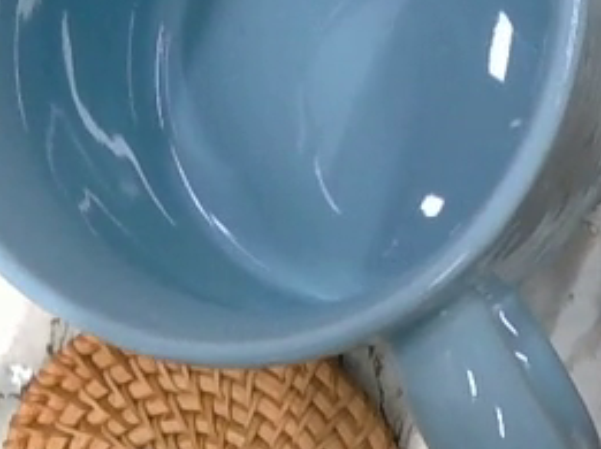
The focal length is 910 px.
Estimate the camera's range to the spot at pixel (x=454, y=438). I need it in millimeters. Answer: 113 millimeters.
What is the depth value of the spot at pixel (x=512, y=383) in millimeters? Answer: 114 millimeters.
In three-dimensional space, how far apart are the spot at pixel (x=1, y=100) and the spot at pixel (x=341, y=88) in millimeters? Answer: 74 millimeters.
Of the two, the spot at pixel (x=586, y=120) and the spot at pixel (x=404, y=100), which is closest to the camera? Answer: The spot at pixel (x=586, y=120).
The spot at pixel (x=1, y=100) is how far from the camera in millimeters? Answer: 143 millimeters.
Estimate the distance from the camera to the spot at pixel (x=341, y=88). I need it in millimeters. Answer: 194 millimeters.
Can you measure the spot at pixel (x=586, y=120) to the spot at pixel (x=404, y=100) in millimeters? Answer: 77 millimeters.
